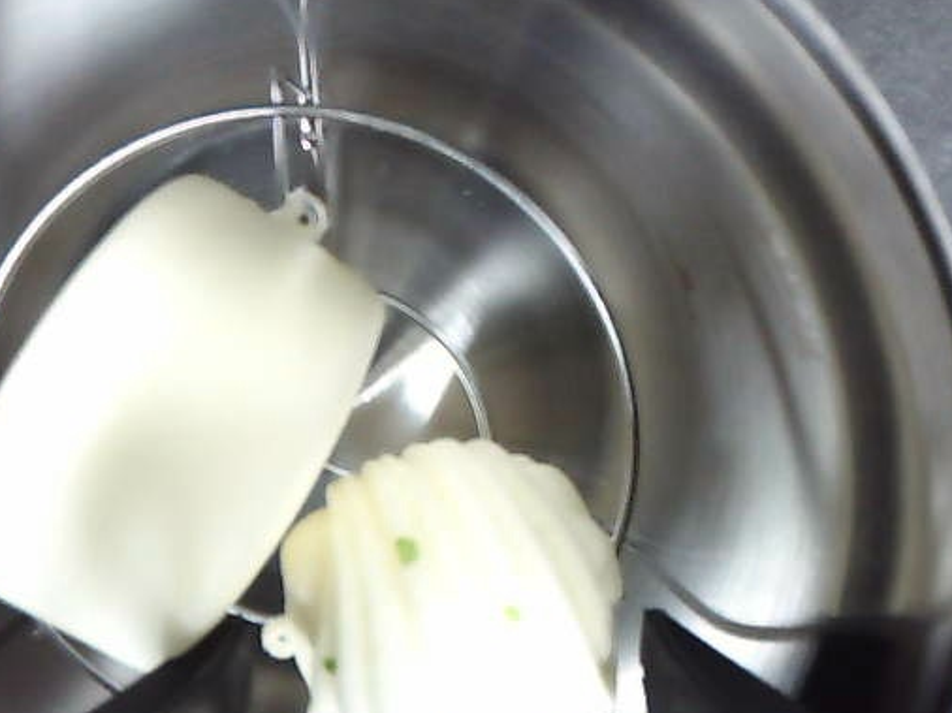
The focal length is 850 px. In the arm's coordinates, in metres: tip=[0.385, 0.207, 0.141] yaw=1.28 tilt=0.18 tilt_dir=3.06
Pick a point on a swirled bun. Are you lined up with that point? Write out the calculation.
Swirled bun: at (460, 629)
Going straight down, the gripper lands at: (450, 641)
Gap right in the picture ≈ 0.000 m
Gap up in the picture ≈ 0.005 m
Picture right, in the arm's axes = (cos(yaw), sin(yaw)) = (cos(1.28), sin(1.28)) = (0.287, 0.958)
Picture up, in the arm's axes = (-sin(yaw), cos(yaw)) = (-0.958, 0.287)
Move = gap right × picture right + gap up × picture up = 0.000 × (0.287, 0.958) + 0.005 × (-0.958, 0.287) = (-0.005, 0.001) m
Target = tip + move = (0.385, 0.207) + (-0.005, 0.001) = (0.380, 0.208) m
Length of the move = √((-0.005)² + 0.001²) = 0.005 m
Lined up (within 0.02 m)? 0.005 < 0.02, so yes
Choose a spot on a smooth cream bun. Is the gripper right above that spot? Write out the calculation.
Smooth cream bun: at (157, 469)
Going straight down, the gripper lands at: (450, 641)
Gap right in the picture ≈ -0.035 m
Gap up in the picture ≈ 0.029 m
Picture right, in the arm's axes = (cos(yaw), sin(yaw)) = (cos(1.28), sin(1.28)) = (0.287, 0.958)
Picture up, in the arm's axes = (-sin(yaw), cos(yaw)) = (-0.958, 0.287)
Move = gap right × picture right + gap up × picture up = -0.035 × (0.287, 0.958) + 0.029 × (-0.958, 0.287) = (-0.038, -0.025) m
Target = tip + move = (0.385, 0.207) + (-0.038, -0.025) = (0.347, 0.182) m
Length of the move = √((-0.038)² + (-0.025)²) = 0.045 m
Lined up (within 0.02 m)? 0.045 ≥ 0.02, so no
